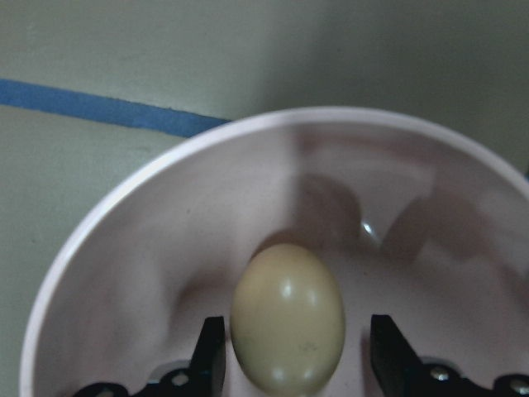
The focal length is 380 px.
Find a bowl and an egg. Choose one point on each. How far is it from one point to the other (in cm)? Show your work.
Bowl: pixel (414, 214), depth ≈ 13.4 cm
Egg: pixel (287, 320), depth ≈ 12.9 cm
Offset in the image plane ≈ 5.7 cm
Depth offset = 13.4 - 12.9 = 0.5 cm
Straight-line distance = √(offset in the image plane² + depth offset²) = √(5.7² + 0.5²) = 5.7 cm
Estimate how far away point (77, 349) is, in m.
0.109
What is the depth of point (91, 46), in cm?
14.4
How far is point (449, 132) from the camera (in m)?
0.157
